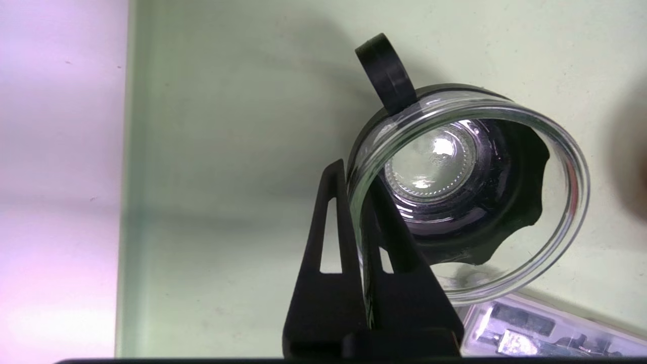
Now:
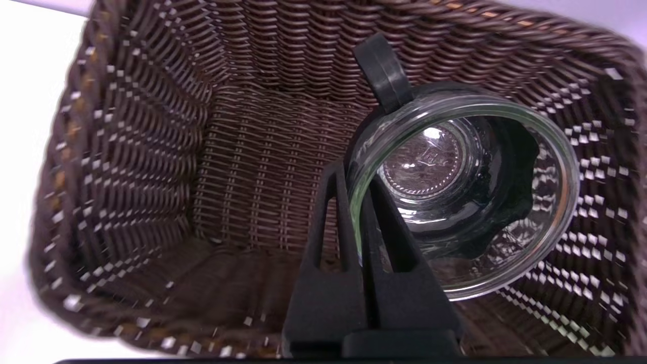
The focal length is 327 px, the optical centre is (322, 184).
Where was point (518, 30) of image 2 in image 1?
out of view
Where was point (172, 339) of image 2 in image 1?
out of view
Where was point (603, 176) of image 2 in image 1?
out of view
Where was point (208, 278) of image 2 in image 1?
out of view
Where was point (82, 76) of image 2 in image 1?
out of view
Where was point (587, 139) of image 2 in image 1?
out of view
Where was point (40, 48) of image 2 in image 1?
out of view
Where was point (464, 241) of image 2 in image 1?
moved
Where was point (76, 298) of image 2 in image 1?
out of view
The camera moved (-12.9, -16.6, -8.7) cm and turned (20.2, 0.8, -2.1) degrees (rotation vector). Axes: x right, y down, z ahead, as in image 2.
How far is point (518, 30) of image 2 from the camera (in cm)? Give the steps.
Match in image 1: out of view, so can't triangulate
Depth by eye ≈ 17.6 cm
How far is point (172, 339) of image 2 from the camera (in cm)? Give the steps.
Match in image 1: out of view, so can't triangulate
Depth by eye ≈ 14.1 cm
